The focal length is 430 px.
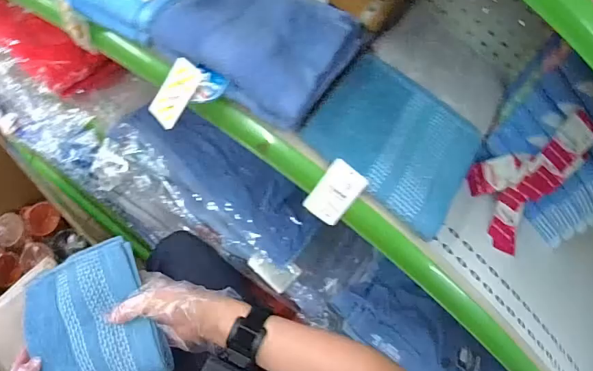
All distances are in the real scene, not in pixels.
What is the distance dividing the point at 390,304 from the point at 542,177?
32.7 centimetres

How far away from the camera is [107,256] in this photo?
43.1 centimetres

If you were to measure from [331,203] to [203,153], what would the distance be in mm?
283

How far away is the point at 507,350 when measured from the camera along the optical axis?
1.504 ft

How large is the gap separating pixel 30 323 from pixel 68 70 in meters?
0.470

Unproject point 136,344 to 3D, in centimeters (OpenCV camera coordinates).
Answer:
(-16.7, 17.2, 40.9)

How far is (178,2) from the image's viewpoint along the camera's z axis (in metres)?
0.427

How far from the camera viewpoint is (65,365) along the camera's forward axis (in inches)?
15.69

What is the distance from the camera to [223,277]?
0.653 m

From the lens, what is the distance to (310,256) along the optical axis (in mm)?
671

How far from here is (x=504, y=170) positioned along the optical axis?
20.05 inches

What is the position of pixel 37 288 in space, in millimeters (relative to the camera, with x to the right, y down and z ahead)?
(-312, 124, 437)

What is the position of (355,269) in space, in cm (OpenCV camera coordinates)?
(10.1, 13.4, 69.2)

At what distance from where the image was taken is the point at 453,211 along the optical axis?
50.7cm

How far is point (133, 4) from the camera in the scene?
0.400 metres
